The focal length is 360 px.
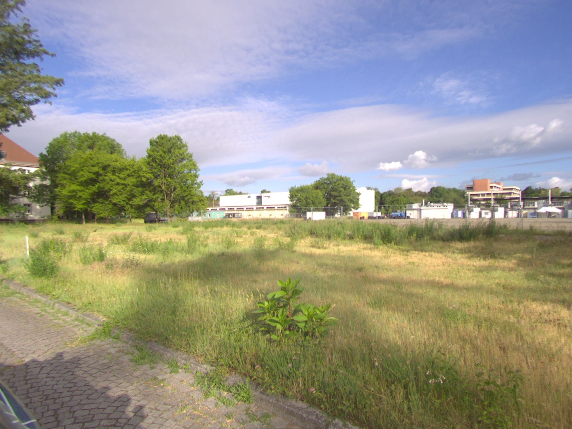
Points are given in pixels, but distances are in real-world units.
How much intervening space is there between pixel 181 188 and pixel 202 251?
32343 millimetres

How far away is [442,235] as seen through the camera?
47.2 feet

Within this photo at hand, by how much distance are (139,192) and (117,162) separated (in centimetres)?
1225

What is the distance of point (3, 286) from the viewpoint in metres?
8.26

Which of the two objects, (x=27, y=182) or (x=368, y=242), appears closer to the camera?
(x=368, y=242)

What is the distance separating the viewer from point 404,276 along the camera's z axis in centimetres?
840

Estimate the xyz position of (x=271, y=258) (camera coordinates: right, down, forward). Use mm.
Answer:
(-484, 1369, 11509)

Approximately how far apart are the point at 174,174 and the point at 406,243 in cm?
3469

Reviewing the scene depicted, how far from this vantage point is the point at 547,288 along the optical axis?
6976 mm

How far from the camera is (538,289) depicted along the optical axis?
6.86m

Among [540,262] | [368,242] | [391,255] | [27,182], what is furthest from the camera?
[27,182]

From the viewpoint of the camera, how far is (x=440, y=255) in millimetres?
11800

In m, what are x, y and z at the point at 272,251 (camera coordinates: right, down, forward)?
(-0.54, 1.41, 14.04)

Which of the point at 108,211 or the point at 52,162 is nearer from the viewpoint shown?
the point at 108,211

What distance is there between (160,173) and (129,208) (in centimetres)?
991

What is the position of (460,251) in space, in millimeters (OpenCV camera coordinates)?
(6191, 1265, 12702)

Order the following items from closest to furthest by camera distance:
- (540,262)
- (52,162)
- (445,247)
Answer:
1. (540,262)
2. (445,247)
3. (52,162)

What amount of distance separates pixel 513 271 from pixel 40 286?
1059 cm

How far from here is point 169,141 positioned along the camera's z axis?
1798 inches

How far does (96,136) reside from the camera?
70686 mm

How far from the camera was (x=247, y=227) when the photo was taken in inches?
1202

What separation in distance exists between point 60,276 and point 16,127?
4776cm

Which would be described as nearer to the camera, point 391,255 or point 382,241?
point 391,255
